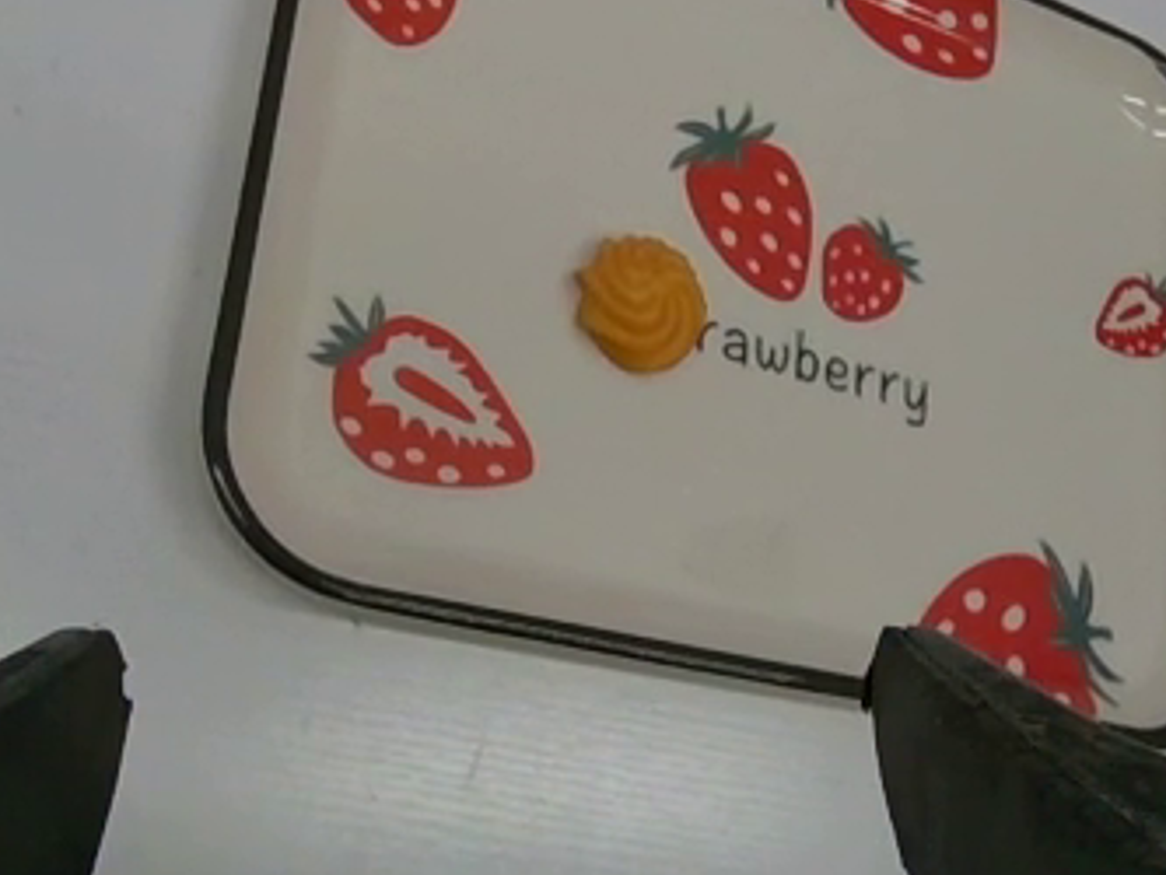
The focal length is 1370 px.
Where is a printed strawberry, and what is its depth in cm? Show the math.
Location: (418, 411)
Edges: (311, 355), (535, 455)
Size in the image = √((535 − 311)² + (455 − 355)²) = 245 px
Actual size ≈ 6.7 cm
Distance = focal length × actual size / size in the image = 1370 × 6.7 / 245 = 37.5 cm
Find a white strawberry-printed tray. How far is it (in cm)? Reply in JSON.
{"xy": [565, 29], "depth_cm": 41.6}
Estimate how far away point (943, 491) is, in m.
0.442
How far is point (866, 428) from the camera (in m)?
0.434
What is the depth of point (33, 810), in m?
0.123
